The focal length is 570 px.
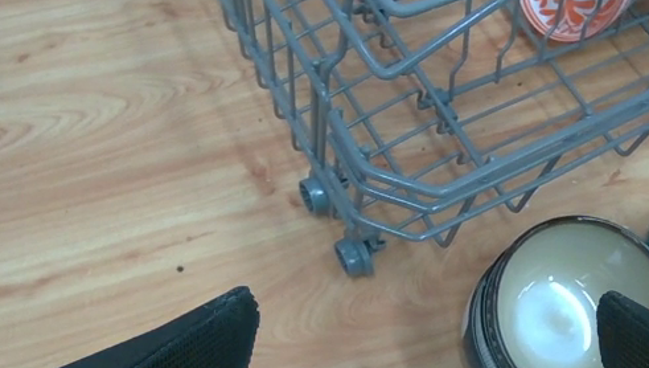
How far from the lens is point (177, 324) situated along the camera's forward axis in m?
0.12

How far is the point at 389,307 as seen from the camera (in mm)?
391

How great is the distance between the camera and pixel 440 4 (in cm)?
21.2

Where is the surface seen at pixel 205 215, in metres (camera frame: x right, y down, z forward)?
(-0.082, 0.023, 0.427)

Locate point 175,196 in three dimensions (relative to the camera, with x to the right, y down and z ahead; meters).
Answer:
(-0.104, 0.010, 0.434)

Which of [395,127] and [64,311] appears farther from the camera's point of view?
[395,127]

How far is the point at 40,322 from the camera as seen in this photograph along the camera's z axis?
1.284ft

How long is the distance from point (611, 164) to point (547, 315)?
18.1 centimetres

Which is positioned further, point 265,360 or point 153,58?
point 153,58

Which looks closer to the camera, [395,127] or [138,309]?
[138,309]

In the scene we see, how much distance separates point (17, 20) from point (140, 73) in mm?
109

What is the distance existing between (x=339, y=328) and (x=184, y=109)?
8.32 inches

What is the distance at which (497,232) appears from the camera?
41.8cm

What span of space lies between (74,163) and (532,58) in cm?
35.7

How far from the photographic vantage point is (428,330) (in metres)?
0.38

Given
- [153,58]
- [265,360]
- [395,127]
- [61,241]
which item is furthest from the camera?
[153,58]

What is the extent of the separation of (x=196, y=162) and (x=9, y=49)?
6.96 inches

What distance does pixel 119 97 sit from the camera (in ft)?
1.56

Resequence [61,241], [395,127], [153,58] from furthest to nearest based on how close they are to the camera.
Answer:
[153,58]
[395,127]
[61,241]

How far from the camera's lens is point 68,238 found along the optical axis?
0.42 metres

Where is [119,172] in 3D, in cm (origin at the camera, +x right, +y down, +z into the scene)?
(-14.4, -0.7, 44.4)

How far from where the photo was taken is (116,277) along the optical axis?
405 mm

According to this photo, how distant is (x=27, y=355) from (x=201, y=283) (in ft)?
0.36
